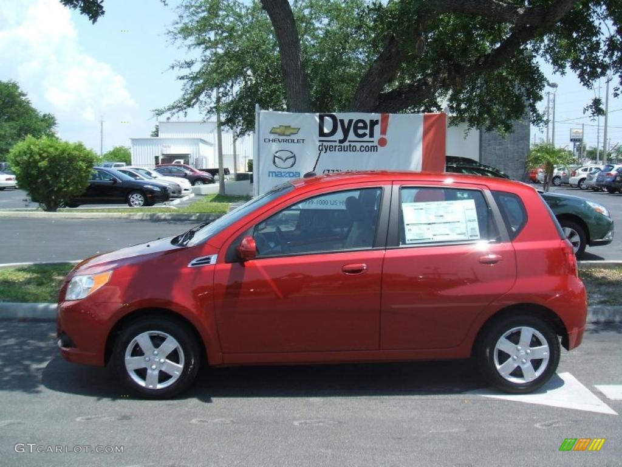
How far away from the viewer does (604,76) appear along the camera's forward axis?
1230cm

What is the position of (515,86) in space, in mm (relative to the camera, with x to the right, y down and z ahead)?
(4837, -3486, 14680)

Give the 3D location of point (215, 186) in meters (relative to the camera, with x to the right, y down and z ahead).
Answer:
(-4.93, -2.43, 31.97)

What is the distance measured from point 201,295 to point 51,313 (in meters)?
3.17

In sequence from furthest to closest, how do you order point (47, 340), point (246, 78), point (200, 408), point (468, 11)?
point (246, 78) → point (468, 11) → point (47, 340) → point (200, 408)

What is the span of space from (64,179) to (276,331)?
597 inches

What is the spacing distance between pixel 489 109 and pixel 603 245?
5234 millimetres

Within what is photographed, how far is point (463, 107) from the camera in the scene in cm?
1522

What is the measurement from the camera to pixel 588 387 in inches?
200

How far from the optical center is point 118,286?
15.1 feet

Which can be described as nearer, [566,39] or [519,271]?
[519,271]

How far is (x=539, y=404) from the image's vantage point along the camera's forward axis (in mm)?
4738

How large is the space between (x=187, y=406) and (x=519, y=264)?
8.98ft

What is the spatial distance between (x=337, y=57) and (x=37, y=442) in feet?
55.8

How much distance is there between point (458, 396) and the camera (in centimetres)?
492

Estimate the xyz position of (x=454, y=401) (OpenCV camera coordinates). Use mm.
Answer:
(1114, 1302, 4809)

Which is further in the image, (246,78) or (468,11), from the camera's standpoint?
(246,78)

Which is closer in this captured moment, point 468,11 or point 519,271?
point 519,271

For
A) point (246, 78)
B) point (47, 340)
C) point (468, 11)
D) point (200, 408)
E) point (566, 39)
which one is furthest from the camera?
point (246, 78)

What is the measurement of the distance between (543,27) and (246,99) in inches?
442

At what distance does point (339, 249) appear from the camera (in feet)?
15.5

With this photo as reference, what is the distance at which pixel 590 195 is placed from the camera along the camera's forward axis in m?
33.6

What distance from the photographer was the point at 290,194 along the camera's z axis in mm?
4871
